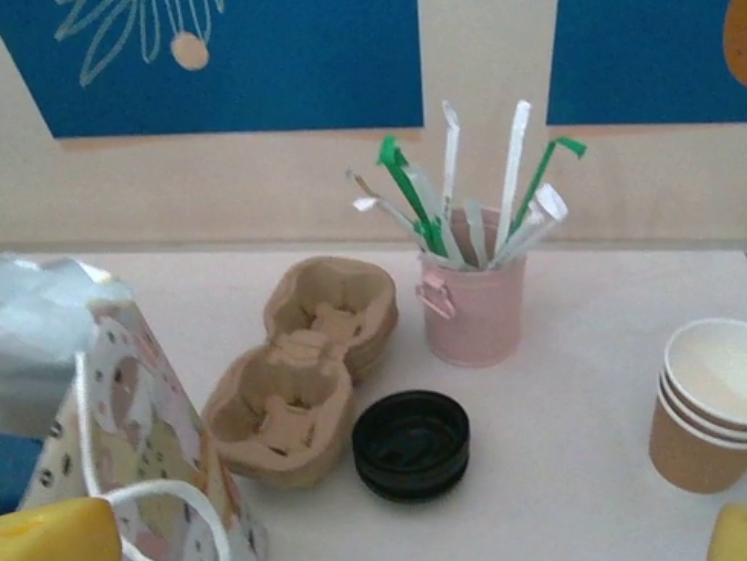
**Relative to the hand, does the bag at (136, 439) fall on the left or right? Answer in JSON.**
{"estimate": "left"}

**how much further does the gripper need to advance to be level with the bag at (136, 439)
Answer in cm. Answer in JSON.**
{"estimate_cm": 13.6}

